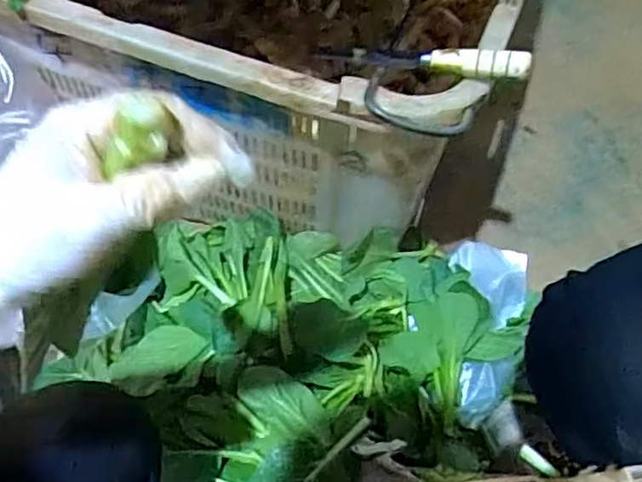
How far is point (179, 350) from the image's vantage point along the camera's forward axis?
68.2 centimetres

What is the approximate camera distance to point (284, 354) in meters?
0.67

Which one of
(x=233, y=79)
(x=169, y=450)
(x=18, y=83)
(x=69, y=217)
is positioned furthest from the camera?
(x=18, y=83)

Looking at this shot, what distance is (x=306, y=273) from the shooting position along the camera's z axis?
742 mm

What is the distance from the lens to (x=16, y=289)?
0.26m

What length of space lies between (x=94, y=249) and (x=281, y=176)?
0.44 m

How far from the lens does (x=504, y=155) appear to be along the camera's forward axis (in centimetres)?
98.4

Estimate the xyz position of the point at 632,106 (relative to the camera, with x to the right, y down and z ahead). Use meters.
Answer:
(0.525, -0.228, 1.042)

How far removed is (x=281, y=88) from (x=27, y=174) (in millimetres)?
315

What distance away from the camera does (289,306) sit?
0.69m

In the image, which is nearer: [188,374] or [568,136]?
[188,374]

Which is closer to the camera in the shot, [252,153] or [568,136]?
[252,153]

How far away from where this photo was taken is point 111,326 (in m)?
0.70

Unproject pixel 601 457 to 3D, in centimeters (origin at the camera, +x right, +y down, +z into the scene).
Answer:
(17.1, 13.2, 37.6)

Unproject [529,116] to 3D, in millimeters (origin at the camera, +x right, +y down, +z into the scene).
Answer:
(347, -208, 1029)

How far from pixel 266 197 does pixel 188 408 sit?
0.26 m

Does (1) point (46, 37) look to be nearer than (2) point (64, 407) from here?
No

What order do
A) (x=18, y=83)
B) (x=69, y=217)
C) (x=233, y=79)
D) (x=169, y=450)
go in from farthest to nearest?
(x=18, y=83)
(x=169, y=450)
(x=233, y=79)
(x=69, y=217)

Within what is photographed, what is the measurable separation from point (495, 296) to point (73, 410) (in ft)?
1.78

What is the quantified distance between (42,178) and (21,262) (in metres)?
0.04

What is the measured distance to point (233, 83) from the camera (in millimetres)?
555

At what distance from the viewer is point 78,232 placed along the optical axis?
0.25 m

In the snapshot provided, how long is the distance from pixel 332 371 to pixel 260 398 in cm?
8.4
